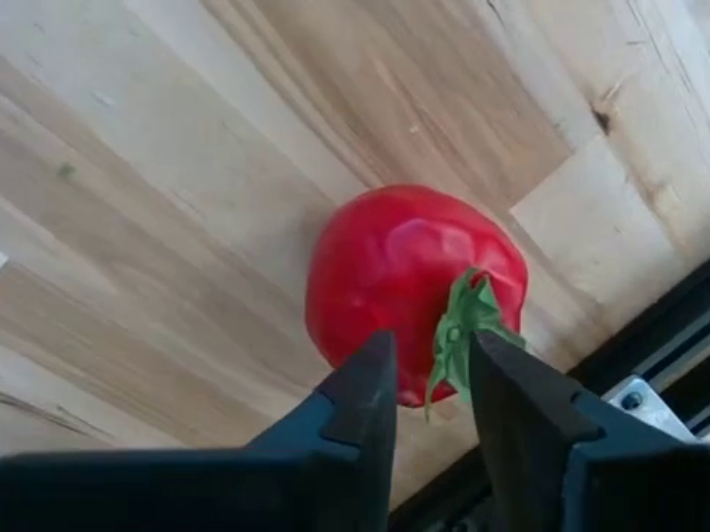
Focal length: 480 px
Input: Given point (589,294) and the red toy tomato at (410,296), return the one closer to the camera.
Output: red toy tomato at (410,296)
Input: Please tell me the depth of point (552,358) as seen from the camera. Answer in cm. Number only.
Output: 21.8
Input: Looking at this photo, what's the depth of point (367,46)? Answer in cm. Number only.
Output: 15.1
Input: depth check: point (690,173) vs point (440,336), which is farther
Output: point (690,173)
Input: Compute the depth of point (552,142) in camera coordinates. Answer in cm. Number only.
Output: 17.2
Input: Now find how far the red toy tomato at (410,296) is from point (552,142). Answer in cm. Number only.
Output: 9.2
